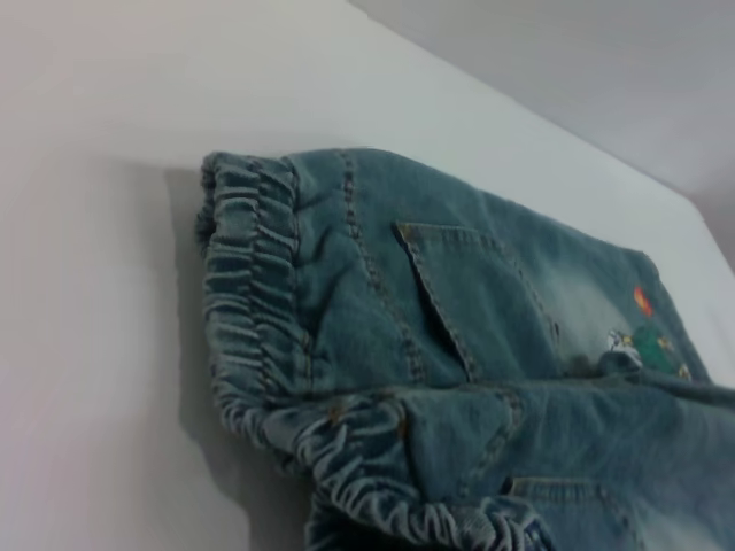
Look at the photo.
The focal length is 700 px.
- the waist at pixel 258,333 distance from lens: 9.7in
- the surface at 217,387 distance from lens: 9.0in
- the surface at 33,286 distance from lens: 8.4in
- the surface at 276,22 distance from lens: 15.2in
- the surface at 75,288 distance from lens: 8.8in
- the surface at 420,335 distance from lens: 12.2in
